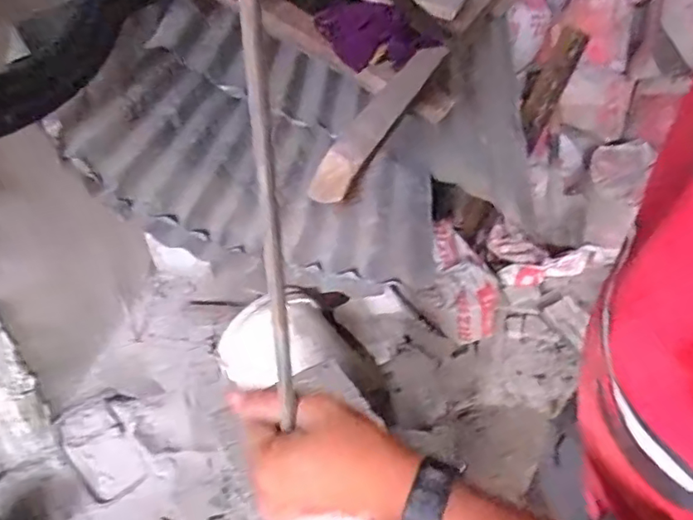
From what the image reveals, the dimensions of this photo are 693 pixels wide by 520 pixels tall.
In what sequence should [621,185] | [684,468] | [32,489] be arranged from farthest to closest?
[621,185] → [32,489] → [684,468]

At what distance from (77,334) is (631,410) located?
1478 mm

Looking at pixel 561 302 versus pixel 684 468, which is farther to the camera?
pixel 561 302

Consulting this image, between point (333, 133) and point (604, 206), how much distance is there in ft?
3.805

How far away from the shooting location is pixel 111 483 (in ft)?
4.377

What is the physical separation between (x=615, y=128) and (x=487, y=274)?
805 mm

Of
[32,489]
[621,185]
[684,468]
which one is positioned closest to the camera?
[684,468]

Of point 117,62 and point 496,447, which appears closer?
point 117,62

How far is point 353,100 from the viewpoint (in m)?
1.091

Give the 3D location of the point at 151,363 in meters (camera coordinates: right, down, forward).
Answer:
(-0.578, 0.306, 1.603)

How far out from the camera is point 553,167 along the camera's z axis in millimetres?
1934

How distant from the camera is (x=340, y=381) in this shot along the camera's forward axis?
30.07 inches

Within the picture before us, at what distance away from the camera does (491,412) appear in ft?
4.817

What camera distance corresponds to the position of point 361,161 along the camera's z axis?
2.040ft

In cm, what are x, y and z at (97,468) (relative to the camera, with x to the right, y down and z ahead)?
(-62.2, 52.1, 134.8)

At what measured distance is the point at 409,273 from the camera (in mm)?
1026

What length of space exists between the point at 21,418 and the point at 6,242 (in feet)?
1.412

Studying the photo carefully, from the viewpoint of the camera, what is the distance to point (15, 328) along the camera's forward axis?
4.174 feet

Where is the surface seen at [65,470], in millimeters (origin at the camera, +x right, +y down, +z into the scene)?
(-695, 519, 1329)

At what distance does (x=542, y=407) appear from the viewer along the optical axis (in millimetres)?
1463

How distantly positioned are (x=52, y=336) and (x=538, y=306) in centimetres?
139.1

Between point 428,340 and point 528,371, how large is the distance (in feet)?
0.942

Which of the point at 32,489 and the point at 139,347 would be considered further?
the point at 139,347
